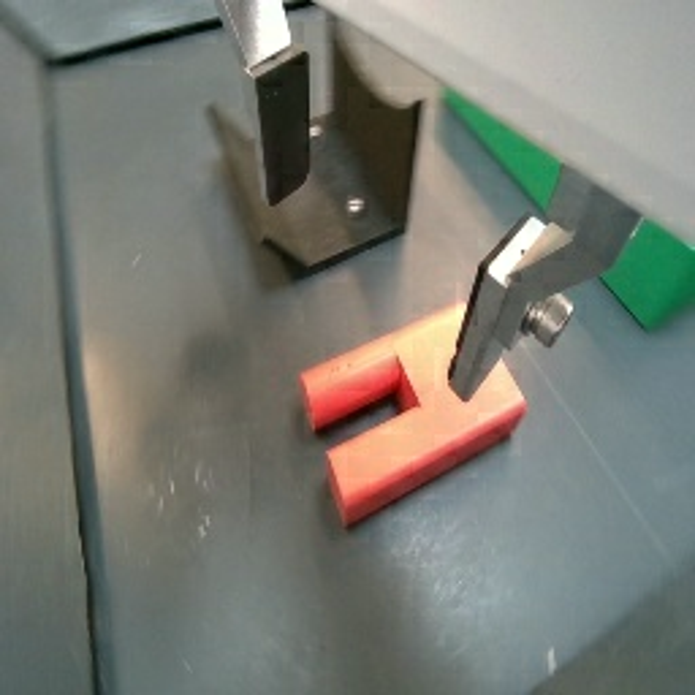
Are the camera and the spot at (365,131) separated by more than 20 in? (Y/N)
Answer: N.
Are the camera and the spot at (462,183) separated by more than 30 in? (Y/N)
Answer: N.
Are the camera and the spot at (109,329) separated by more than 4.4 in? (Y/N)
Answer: Y.
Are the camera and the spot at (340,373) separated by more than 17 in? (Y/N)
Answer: N.
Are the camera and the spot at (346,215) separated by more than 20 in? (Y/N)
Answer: N.
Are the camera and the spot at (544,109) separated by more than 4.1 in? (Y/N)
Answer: N.
